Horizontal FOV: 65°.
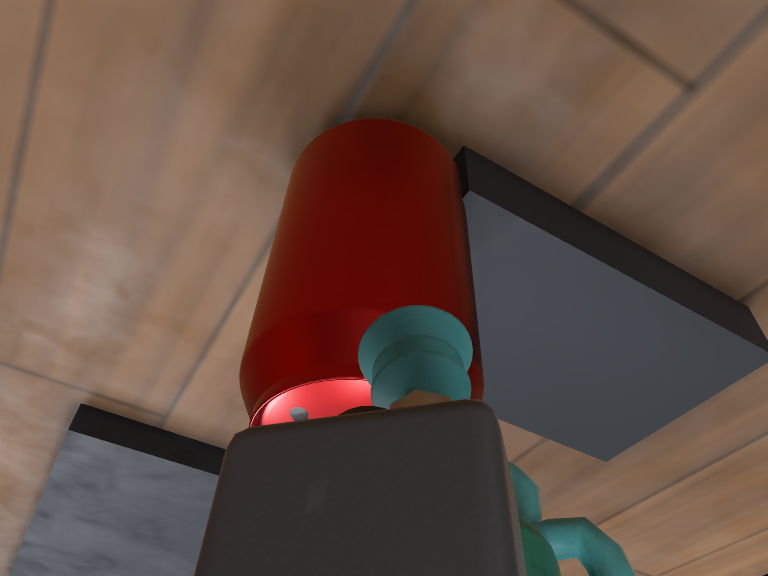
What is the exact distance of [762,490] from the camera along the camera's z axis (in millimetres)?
389

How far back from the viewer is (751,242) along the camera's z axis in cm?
25.4

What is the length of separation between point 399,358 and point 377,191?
0.07m

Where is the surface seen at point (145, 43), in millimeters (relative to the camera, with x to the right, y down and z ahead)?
(-81, -83, 205)

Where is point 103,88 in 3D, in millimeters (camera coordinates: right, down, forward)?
(-100, -71, 217)

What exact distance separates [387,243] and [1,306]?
0.23 meters

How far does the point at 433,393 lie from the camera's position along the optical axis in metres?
0.11

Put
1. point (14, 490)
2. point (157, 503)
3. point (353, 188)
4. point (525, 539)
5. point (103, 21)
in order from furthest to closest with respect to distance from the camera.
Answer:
point (14, 490) > point (157, 503) > point (103, 21) > point (353, 188) > point (525, 539)

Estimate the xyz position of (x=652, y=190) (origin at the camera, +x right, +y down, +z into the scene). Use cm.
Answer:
(10.6, -3.8, 23.8)

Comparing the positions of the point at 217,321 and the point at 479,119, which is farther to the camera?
the point at 217,321

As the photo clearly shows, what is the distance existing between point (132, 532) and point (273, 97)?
34.0 cm

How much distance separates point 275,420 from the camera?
151mm

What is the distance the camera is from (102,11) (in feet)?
0.65

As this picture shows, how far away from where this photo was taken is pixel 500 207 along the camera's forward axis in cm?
21.0

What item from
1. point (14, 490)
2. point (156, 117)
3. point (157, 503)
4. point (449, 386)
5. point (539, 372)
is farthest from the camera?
point (14, 490)

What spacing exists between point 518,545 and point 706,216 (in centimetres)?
22.5

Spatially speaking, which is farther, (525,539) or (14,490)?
(14,490)

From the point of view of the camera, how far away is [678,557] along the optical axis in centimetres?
45.9

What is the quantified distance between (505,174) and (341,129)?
66 mm

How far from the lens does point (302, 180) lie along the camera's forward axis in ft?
0.64

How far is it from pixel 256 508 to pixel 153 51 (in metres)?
0.19

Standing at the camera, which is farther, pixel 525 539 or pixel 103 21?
pixel 103 21

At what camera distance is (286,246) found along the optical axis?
0.17 meters
